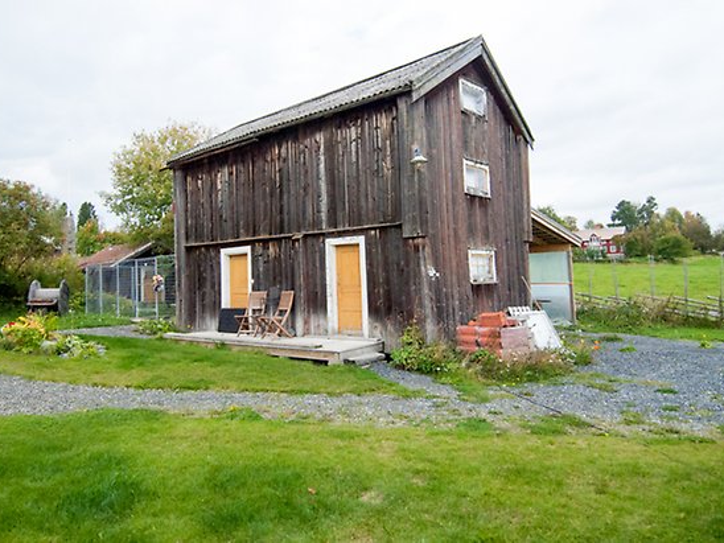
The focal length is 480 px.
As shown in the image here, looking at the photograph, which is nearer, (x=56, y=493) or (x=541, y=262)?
(x=56, y=493)

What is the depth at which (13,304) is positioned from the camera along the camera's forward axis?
66.1ft

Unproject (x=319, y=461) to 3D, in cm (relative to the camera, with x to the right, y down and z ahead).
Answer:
(-36, 159, 405)

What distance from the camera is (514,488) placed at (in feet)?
11.8

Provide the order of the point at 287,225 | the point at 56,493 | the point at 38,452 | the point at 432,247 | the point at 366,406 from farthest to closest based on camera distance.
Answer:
the point at 287,225 → the point at 432,247 → the point at 366,406 → the point at 38,452 → the point at 56,493

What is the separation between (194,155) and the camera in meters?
13.7

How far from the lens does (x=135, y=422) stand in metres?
5.20

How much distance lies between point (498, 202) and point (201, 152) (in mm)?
8202

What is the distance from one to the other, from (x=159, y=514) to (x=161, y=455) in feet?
3.24

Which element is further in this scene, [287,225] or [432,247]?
[287,225]

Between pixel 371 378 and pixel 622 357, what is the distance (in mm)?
5851

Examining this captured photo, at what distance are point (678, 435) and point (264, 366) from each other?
20.4ft

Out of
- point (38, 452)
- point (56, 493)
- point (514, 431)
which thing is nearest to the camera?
point (56, 493)

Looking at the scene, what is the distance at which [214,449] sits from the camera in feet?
14.1

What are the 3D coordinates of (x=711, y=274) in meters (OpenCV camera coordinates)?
(23.37, 0.17, 33.16)

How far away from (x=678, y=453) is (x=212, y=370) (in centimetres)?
672

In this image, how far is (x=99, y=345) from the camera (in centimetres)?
1065

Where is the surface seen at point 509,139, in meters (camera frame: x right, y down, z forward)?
(3.92, -3.52, 13.04)

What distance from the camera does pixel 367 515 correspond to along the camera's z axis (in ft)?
10.7

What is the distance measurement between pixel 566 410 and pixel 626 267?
3845 centimetres

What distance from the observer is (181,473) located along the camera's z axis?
3.79 m

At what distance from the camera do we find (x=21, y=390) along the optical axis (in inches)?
274

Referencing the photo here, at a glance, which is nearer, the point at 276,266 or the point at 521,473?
the point at 521,473
